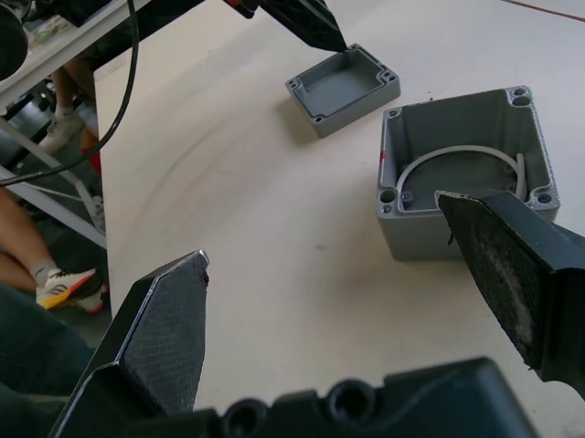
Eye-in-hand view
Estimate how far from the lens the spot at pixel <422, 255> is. About 0.183 meters
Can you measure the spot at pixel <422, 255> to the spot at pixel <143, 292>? About 0.144 meters
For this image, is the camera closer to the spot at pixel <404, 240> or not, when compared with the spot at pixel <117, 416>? No
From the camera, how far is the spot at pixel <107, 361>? About 0.064 meters
